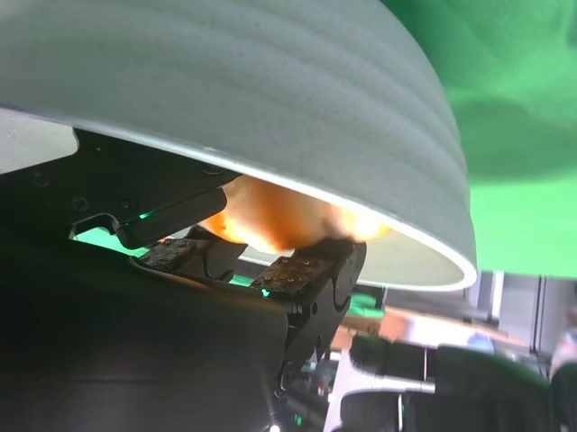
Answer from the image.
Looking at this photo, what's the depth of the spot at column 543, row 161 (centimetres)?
About 20.7 centimetres
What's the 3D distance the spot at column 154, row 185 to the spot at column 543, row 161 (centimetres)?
About 22.0 centimetres
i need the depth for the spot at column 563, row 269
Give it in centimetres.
About 42.1 centimetres
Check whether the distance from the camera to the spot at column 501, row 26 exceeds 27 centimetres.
No
